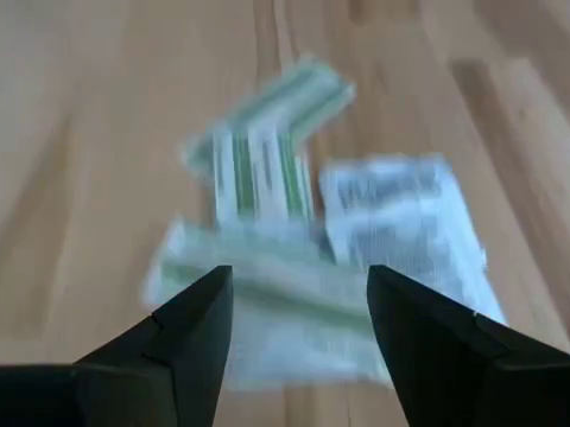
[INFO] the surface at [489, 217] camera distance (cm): 15.7
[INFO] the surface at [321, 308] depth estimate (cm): 13.0
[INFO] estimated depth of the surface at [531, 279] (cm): 14.4
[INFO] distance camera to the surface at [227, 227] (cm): 14.7
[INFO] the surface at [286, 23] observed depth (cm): 22.1
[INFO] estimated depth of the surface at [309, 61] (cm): 20.4
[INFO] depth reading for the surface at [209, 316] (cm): 7.7
